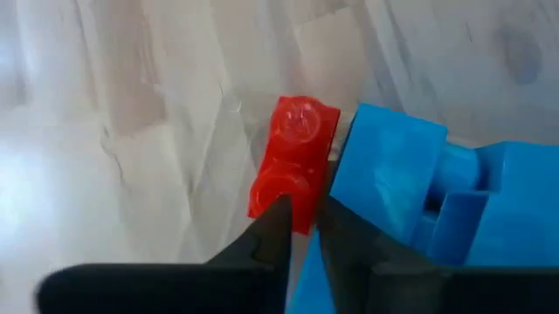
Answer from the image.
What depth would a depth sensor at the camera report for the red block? 11.0 centimetres
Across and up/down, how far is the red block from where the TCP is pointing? Left: 0.5 centimetres, then up: 1.5 centimetres
